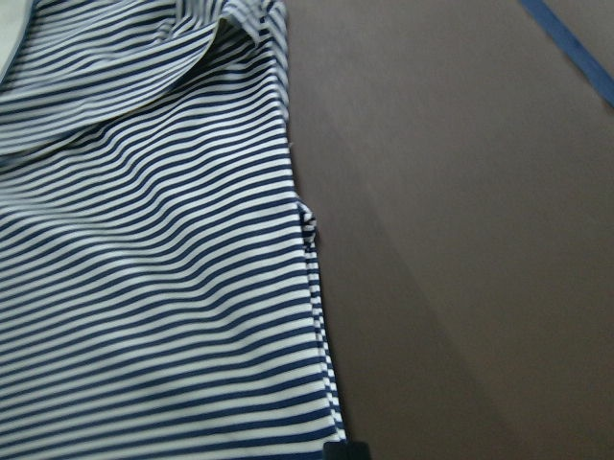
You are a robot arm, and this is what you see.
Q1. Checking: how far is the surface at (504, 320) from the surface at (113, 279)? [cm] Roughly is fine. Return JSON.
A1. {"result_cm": 21}

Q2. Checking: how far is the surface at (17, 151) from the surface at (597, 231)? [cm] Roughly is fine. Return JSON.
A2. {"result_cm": 34}

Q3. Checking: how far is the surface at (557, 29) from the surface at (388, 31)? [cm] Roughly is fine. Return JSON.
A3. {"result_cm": 9}

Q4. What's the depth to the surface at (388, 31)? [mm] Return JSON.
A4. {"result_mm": 254}

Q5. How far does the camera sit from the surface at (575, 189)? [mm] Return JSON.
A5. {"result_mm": 211}

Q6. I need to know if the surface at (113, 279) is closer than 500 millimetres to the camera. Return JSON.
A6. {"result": true}

